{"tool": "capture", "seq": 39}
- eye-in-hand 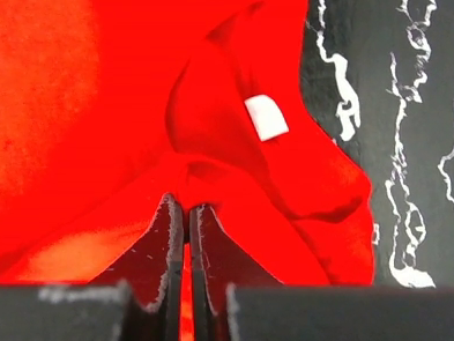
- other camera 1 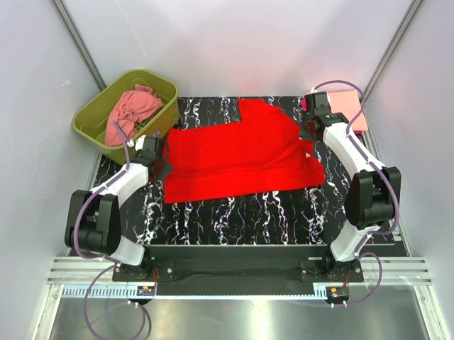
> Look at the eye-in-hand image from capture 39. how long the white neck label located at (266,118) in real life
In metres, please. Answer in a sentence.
At full length, the white neck label located at (266,118) measures close to 0.026m.
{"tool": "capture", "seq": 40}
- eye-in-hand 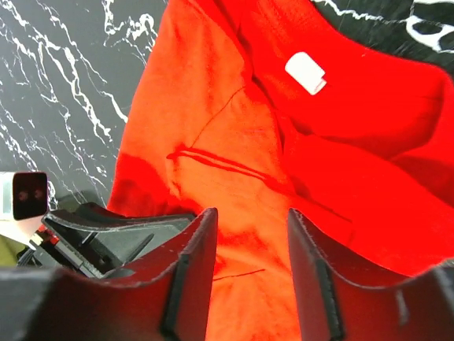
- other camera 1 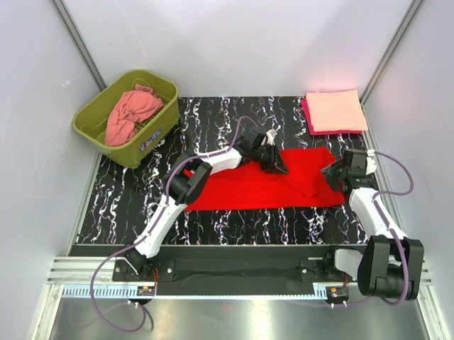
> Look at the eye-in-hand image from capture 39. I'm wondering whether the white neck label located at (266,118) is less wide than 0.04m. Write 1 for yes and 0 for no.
1
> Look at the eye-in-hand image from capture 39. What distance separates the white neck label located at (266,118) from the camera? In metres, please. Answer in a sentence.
As far as I can tell, the white neck label located at (266,118) is 0.263m from the camera.
